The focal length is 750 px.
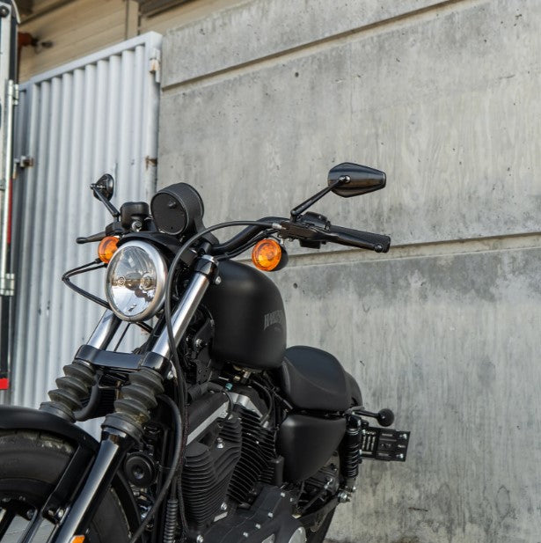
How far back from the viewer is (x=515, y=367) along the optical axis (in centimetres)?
344

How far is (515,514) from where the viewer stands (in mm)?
3369

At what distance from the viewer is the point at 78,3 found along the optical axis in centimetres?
709

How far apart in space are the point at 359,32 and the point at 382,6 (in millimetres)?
201

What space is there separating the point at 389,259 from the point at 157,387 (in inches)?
85.8

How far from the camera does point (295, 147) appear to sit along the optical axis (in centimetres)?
441

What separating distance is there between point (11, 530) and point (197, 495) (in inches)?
23.0

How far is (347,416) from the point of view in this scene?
10.3ft

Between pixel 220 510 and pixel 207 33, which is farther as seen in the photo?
pixel 207 33

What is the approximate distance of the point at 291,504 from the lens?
8.93ft

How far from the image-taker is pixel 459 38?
12.4 feet

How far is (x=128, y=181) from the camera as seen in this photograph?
17.2 feet

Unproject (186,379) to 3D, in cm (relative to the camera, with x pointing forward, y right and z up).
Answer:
(228, -25, -33)

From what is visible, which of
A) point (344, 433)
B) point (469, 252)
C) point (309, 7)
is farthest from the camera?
point (309, 7)

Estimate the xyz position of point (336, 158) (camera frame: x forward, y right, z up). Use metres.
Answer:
(4.22, 0.37, 0.64)

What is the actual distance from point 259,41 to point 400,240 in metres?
1.65

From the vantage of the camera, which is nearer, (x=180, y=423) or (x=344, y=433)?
(x=180, y=423)

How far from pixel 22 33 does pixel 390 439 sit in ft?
20.0

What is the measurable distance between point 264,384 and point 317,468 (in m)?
0.46

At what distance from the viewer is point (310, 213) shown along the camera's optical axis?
7.45 feet

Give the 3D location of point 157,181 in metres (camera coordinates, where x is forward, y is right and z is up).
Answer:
(5.15, -0.78, 0.62)

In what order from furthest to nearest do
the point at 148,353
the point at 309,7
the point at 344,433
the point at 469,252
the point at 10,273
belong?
the point at 10,273 → the point at 309,7 → the point at 469,252 → the point at 344,433 → the point at 148,353

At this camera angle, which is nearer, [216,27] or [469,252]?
[469,252]
